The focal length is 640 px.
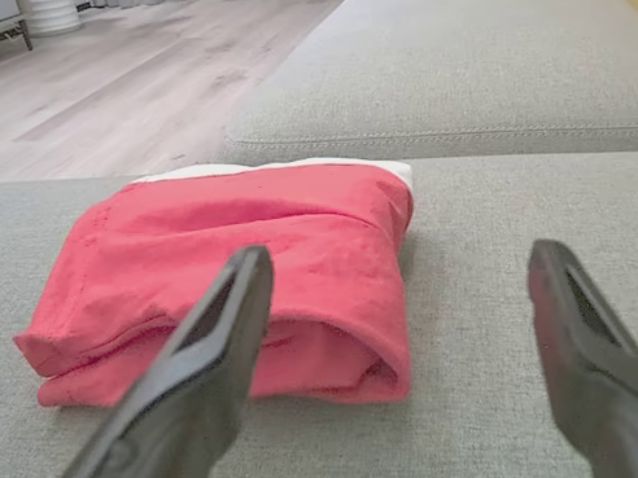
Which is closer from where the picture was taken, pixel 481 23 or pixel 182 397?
pixel 182 397

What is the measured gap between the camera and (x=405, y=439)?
23.2 centimetres

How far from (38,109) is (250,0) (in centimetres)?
177.3

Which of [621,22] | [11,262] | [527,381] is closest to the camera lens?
[527,381]

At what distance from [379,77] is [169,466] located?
2.197 ft

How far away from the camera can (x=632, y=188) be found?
37.2 cm

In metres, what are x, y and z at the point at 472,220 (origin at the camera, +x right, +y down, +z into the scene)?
(0.087, -0.010, 0.356)

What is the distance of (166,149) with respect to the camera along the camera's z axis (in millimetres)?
1664

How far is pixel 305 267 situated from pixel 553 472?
0.111 meters

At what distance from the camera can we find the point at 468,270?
1.024 feet

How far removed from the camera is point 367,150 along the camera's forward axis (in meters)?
0.636

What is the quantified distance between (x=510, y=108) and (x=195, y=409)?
0.592 meters

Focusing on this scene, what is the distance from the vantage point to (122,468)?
71 millimetres

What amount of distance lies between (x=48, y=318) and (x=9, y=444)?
5.0 centimetres

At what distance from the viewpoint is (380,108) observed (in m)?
0.656

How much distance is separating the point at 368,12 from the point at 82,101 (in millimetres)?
1434

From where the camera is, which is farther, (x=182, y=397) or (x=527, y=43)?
(x=527, y=43)

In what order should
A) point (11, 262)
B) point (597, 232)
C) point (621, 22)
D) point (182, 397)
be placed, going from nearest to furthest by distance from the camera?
1. point (182, 397)
2. point (597, 232)
3. point (11, 262)
4. point (621, 22)

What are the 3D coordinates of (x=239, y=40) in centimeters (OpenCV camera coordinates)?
(-32.8, -82.7, 267.9)

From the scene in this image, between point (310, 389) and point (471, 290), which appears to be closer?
point (310, 389)

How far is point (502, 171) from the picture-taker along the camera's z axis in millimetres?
422

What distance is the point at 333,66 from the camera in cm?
76.2

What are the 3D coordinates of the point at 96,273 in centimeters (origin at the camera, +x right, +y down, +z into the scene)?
(-9.5, 1.5, 28.9)
